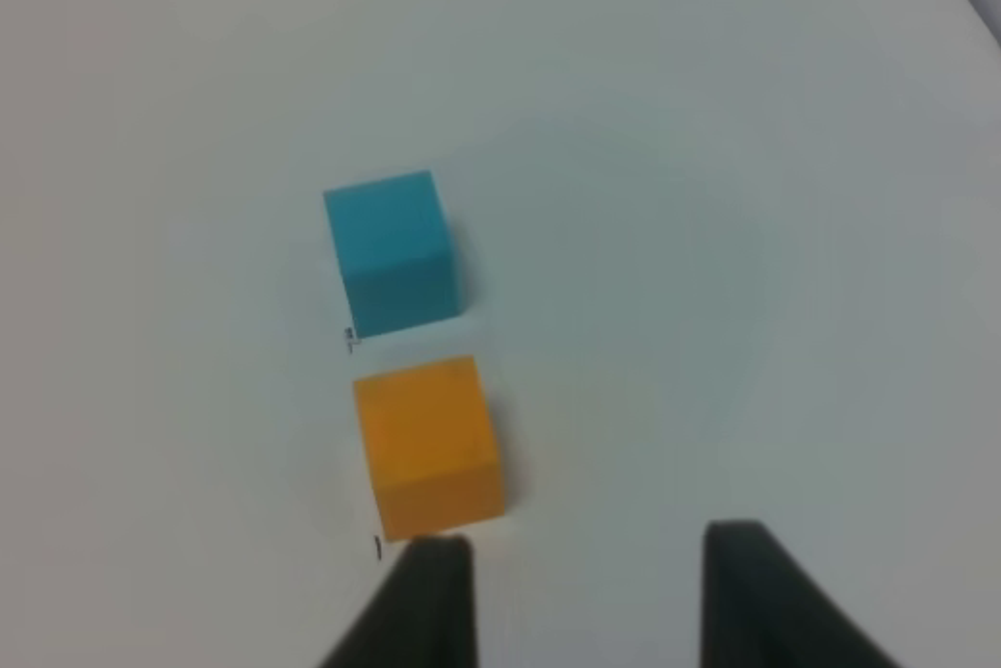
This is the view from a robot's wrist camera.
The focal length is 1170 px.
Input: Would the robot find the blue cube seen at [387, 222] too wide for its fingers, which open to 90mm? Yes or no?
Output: no
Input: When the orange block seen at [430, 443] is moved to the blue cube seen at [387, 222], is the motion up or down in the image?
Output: up
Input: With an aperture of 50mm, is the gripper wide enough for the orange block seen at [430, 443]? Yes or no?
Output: yes
